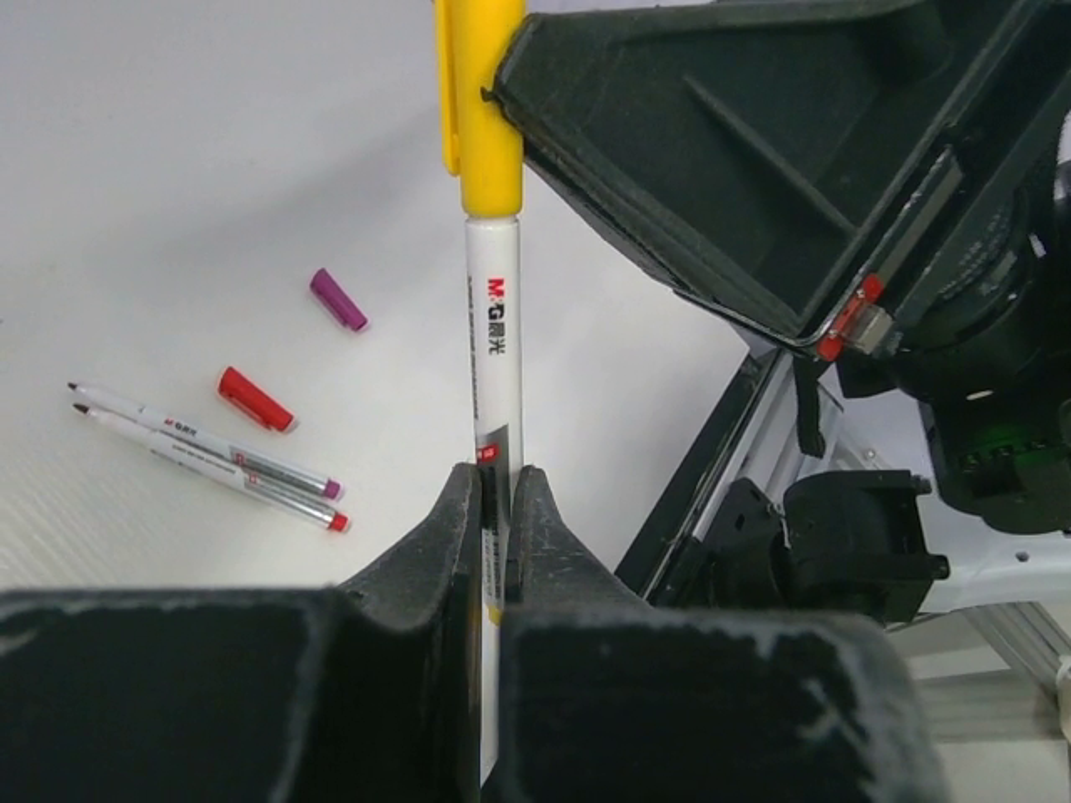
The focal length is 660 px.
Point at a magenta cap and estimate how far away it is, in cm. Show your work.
Pixel: (325, 288)
Opposite edges: (314, 275), (360, 328)
Span in the image = √((360 - 314)² + (328 - 275)²) = 70 px
Physical span ≈ 4.2 cm
Distance from the camera = focal length · physical span / span in the image = 660 · 4.2 / 70 = 39.6 cm
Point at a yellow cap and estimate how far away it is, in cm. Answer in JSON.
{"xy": [474, 29], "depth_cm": 10.1}
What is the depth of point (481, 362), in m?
0.130
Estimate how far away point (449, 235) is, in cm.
48.0
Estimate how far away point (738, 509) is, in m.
0.498
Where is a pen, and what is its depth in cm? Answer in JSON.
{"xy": [273, 469], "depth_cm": 33.3}
